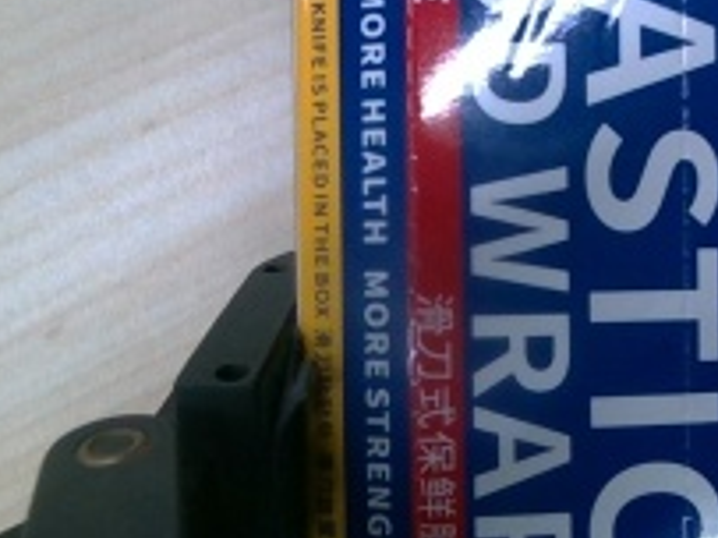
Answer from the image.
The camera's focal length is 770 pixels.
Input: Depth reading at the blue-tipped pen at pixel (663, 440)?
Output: Blue-tipped pen not visible
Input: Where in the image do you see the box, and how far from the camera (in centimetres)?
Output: (585, 185), 7.6 centimeters
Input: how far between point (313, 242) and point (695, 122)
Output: 4.1 centimeters
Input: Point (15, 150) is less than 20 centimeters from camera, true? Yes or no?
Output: Yes
